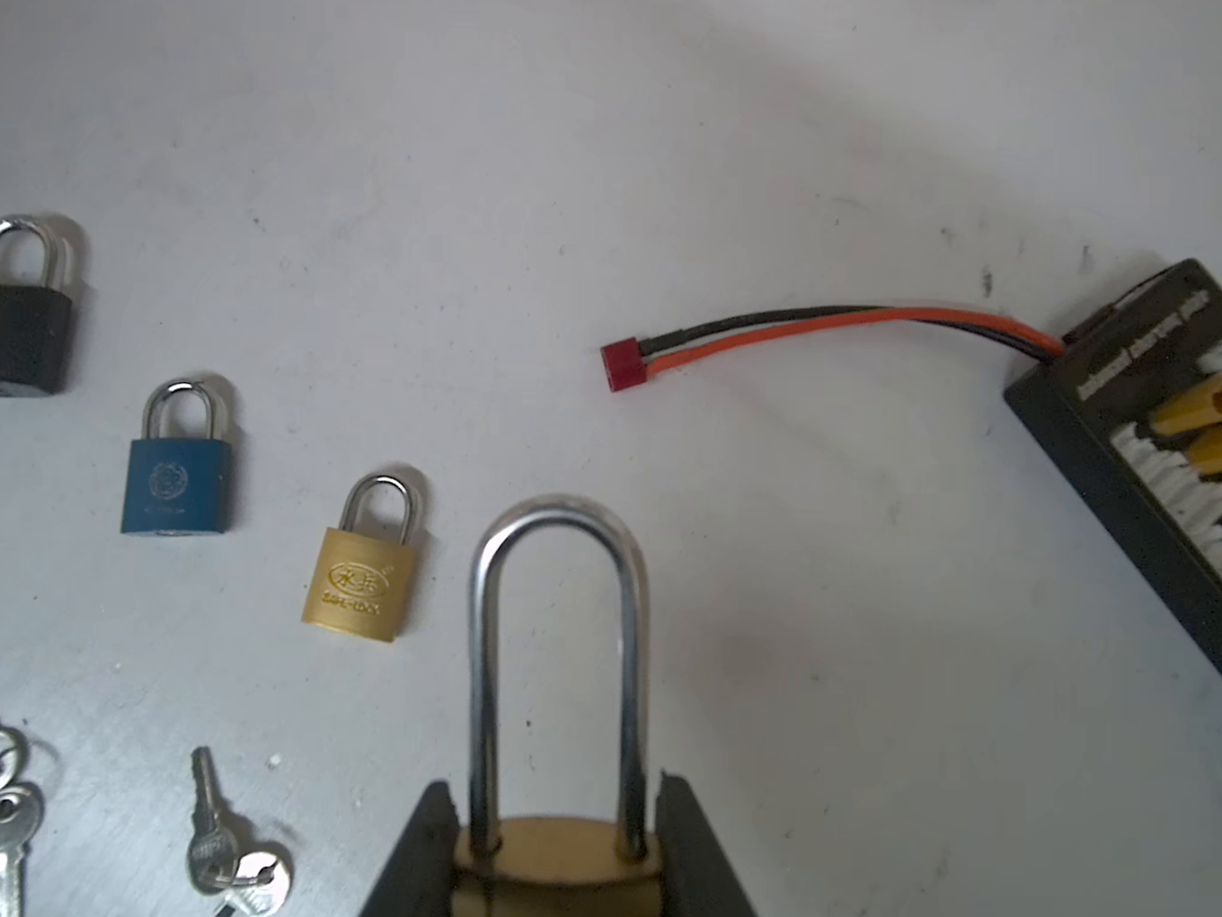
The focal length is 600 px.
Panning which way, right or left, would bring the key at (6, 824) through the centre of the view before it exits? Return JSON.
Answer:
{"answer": "left"}
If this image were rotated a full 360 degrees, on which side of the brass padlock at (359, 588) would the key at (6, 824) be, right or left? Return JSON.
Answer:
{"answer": "left"}
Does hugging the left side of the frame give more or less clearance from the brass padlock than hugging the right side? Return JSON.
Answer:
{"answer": "less"}
